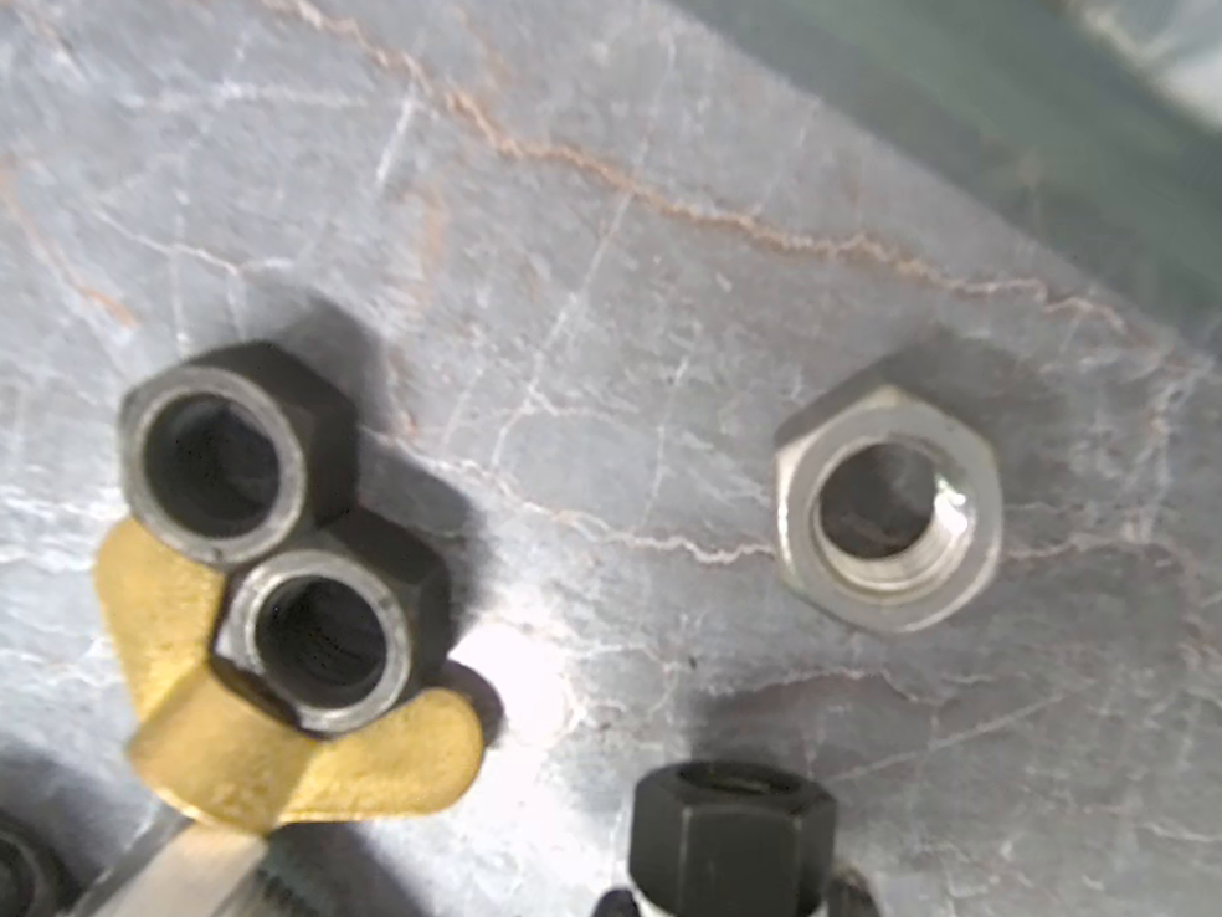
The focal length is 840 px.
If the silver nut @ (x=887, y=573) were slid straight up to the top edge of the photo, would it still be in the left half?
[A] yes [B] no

B

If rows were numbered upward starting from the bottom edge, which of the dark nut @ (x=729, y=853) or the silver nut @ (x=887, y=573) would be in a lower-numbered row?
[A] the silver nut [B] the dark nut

B

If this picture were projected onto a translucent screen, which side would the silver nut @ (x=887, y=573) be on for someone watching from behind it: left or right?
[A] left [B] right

A

